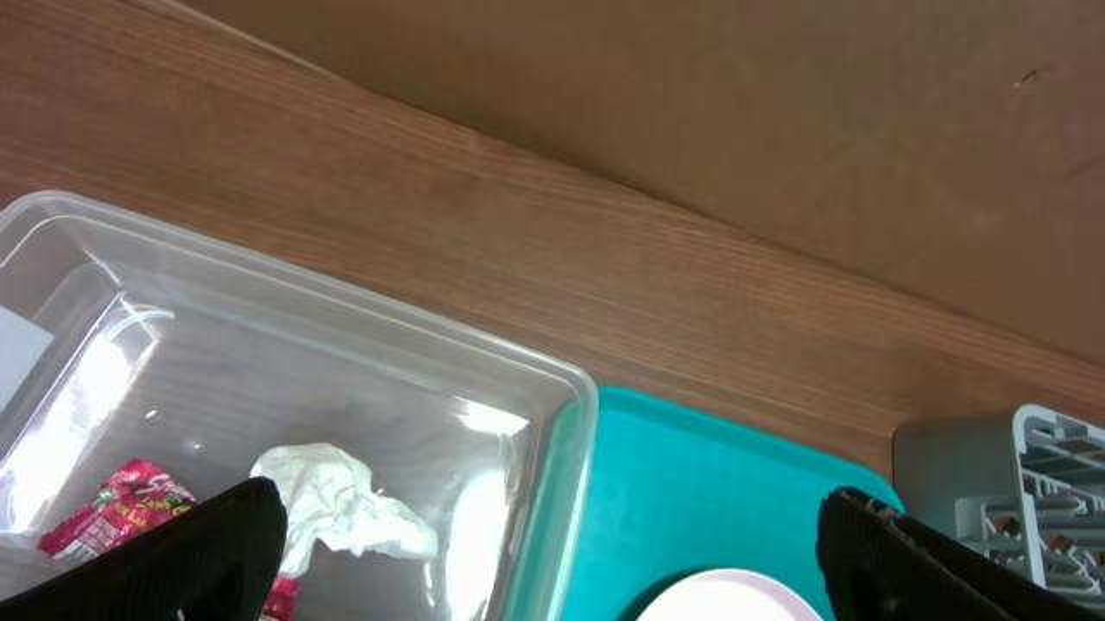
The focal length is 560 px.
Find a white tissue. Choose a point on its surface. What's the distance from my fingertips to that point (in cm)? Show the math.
Where the fingertips would meet: pixel (548, 510), depth ≈ 9.5 cm
White tissue: pixel (339, 514), depth ≈ 31.3 cm
Forward = object depth − fingertip depth = 31.3 − 9.5 = 21.8 cm
Right of the fingertips ≈ -12.0 cm
Down from the fingertips ≈ 8.0 cm
Total distance = √(forward² + right² + down²) = √(21.8² + (-12.0)² + 8.0²) = 26.1 cm
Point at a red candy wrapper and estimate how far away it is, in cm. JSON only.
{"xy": [144, 499], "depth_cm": 30.5}
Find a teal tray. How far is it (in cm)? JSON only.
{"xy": [708, 490], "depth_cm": 42.7}
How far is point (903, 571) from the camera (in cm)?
7.3
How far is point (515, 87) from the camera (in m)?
0.446
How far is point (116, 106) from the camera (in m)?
0.418
